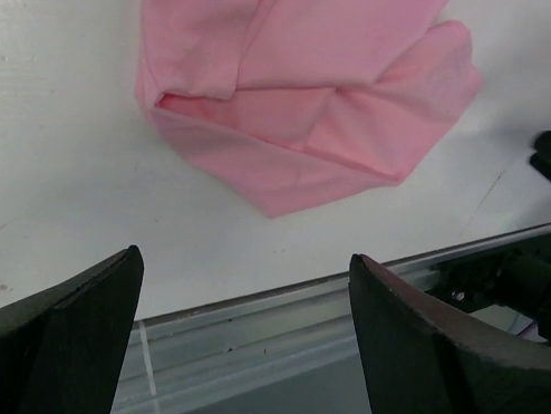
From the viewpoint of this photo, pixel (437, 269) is 46.4 cm away.
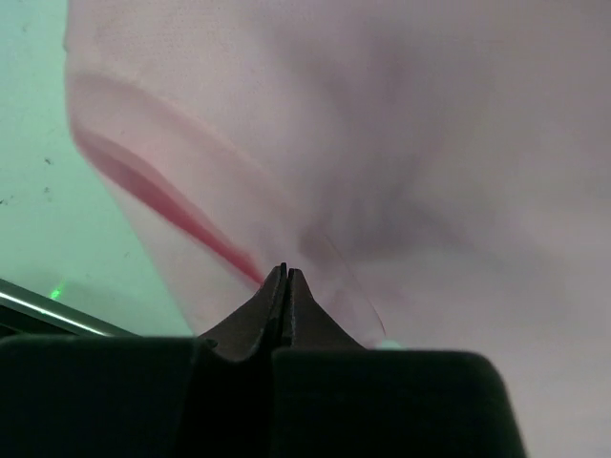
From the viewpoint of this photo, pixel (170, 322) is 21.1 cm away.
